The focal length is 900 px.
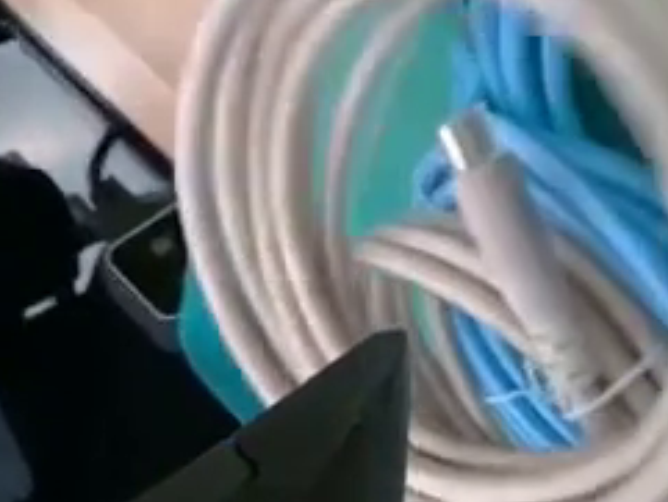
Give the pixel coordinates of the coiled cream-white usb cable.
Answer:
[411, 231]

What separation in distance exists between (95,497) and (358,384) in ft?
1.972

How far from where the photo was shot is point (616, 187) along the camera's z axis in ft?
0.572

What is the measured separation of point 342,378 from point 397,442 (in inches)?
0.40

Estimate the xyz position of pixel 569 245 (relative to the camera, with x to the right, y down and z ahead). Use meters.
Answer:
(0.048, -0.001, 0.175)

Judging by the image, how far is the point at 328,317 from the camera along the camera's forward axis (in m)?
0.207

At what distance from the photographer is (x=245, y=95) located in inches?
7.52

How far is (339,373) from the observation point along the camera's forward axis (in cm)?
9.1

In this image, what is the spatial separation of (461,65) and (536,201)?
62 millimetres

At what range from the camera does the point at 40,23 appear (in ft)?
1.495

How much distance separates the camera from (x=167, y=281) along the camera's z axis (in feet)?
1.219

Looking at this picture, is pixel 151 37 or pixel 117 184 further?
pixel 117 184

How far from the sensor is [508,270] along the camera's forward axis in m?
0.165

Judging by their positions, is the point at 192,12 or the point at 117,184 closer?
the point at 192,12

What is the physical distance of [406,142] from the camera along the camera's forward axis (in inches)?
10.37

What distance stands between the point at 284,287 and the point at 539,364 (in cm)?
6.3

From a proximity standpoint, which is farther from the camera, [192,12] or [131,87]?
[131,87]

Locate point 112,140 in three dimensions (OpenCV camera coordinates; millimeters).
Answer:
(-105, -54, 450)
